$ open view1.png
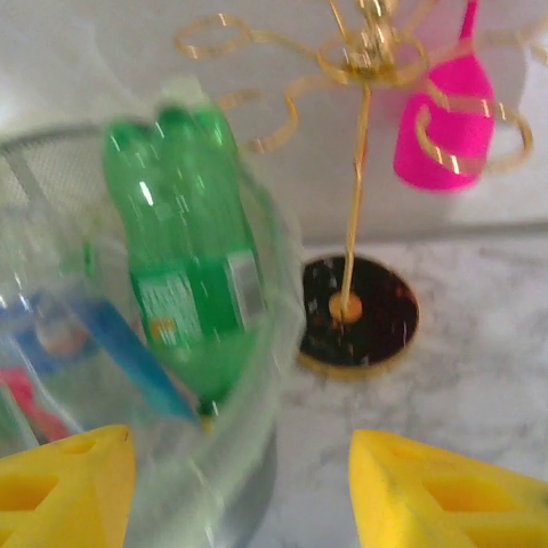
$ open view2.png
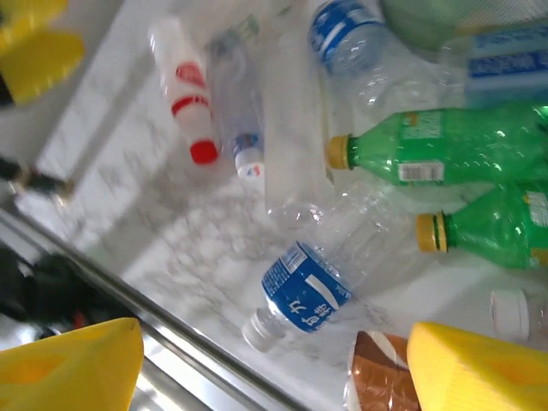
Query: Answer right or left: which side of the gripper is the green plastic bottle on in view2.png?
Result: right
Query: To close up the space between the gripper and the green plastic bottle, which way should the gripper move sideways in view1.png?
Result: left
